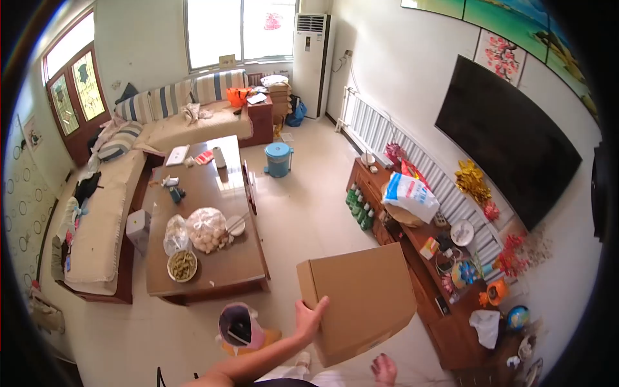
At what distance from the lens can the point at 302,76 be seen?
241.8 centimetres

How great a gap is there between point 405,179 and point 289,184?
3.752ft

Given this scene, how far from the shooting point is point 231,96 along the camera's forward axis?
7.107ft

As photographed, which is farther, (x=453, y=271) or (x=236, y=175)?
(x=236, y=175)

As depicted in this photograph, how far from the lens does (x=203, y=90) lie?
2226 mm

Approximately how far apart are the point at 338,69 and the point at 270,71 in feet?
3.390

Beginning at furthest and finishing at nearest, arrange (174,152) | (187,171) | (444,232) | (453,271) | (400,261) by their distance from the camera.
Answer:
(174,152), (187,171), (444,232), (453,271), (400,261)

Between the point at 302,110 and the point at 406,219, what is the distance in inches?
83.44

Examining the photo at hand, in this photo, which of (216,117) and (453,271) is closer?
(453,271)

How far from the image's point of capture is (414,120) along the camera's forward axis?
1435mm

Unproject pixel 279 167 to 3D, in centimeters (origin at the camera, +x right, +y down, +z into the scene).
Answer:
(-26.8, -25.4, 203.7)

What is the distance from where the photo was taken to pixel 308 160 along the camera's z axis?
2.368 metres

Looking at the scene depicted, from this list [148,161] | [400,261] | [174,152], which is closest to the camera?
[400,261]

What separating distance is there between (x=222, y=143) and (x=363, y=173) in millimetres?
1312

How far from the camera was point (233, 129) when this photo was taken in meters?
2.168

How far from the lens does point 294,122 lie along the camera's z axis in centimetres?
266.0

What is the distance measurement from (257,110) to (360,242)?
5.898 ft

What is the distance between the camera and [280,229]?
163.2 cm

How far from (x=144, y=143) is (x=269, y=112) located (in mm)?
1758

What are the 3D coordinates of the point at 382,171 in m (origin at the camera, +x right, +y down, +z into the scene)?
(0.638, -0.178, 1.556)

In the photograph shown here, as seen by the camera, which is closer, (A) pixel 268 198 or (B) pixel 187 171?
(B) pixel 187 171

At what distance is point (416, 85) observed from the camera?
4.254 feet

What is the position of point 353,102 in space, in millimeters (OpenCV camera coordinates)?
(604, -1131, 2263)
